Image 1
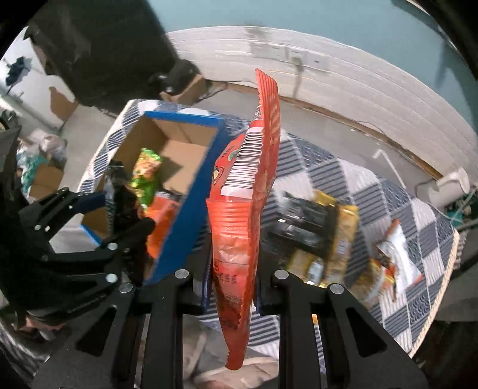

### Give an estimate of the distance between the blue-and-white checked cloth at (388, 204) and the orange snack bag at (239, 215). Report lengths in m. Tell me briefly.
Best guess: 0.379m.

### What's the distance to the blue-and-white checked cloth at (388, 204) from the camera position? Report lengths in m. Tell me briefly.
0.277m or so.

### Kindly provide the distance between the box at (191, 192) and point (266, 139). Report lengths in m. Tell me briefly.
Straight line: 0.202m.

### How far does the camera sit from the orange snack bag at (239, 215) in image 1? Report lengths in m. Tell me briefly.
Roughly 0.077m.

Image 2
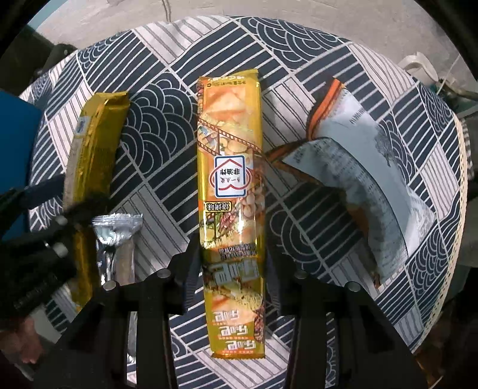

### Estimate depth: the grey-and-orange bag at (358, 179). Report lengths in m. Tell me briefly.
I'd estimate 0.077m.

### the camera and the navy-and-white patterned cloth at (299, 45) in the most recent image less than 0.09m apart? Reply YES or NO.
NO

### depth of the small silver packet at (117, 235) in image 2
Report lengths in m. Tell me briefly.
Depth: 0.111m.

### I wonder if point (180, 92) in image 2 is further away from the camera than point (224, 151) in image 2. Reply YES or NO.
YES

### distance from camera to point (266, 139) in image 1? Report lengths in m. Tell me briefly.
It's about 0.088m away.

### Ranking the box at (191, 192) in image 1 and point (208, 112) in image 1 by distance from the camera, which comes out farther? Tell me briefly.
I'd go with point (208, 112) in image 1.

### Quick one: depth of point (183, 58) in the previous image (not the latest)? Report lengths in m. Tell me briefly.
Approximately 0.880m.

